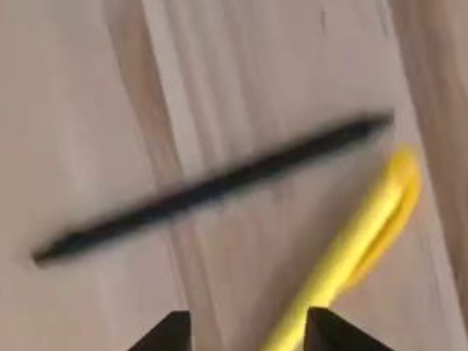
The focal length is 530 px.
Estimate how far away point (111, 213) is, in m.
0.21
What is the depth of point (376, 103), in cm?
19.0
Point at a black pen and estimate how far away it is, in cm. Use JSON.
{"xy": [210, 190], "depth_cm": 19.7}
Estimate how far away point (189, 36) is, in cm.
20.1
